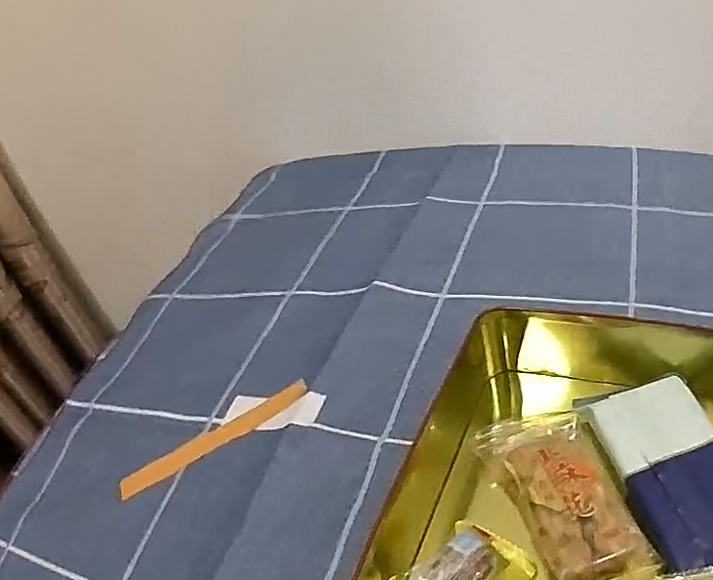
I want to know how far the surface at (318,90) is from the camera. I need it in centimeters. around 62.0cm
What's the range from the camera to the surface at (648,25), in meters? around 0.444m
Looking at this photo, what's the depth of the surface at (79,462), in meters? around 0.384m
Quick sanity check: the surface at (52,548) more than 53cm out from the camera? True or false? false
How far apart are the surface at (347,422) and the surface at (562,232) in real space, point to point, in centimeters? around 21.9cm
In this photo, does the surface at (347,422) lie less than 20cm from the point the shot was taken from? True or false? false
